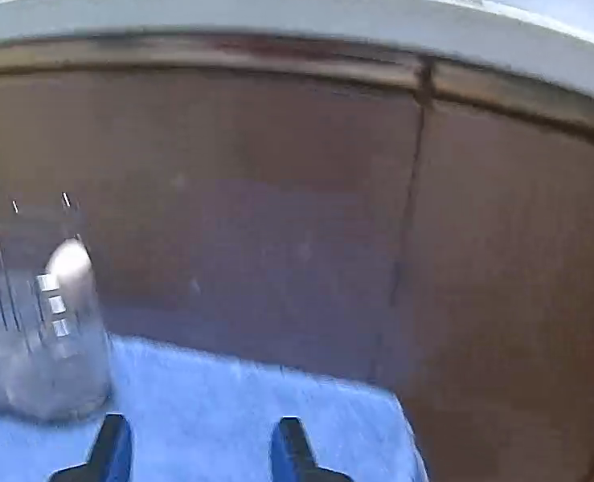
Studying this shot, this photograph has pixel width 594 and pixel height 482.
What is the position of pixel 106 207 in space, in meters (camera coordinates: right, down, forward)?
(-0.168, -0.032, 0.419)

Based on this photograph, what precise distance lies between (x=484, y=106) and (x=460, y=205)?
0.080 metres

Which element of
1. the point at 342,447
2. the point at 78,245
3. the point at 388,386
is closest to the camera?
the point at 78,245

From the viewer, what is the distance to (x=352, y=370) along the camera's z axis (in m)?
0.446

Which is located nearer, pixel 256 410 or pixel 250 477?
pixel 250 477

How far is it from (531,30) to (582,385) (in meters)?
0.321

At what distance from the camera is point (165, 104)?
37.9 centimetres

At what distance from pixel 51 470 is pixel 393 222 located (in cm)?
32.3

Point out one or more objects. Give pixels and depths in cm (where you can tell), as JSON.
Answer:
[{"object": "white countertop", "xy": [271, 13], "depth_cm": 33.4}, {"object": "wire utensil holder", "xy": [30, 330]}, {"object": "blue towel", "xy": [255, 422], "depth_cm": 38.1}]

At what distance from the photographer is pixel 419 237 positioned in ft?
1.290

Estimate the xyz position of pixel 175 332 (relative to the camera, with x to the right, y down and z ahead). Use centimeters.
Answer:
(-11.5, 8.8, 45.8)

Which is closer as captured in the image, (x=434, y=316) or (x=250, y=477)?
(x=250, y=477)

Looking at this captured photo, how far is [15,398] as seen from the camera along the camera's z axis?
0.332 m

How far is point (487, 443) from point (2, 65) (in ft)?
1.959

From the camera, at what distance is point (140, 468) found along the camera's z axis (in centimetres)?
31.7

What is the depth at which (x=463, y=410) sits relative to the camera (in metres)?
0.444

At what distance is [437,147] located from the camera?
0.366m

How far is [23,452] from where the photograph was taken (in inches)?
12.08
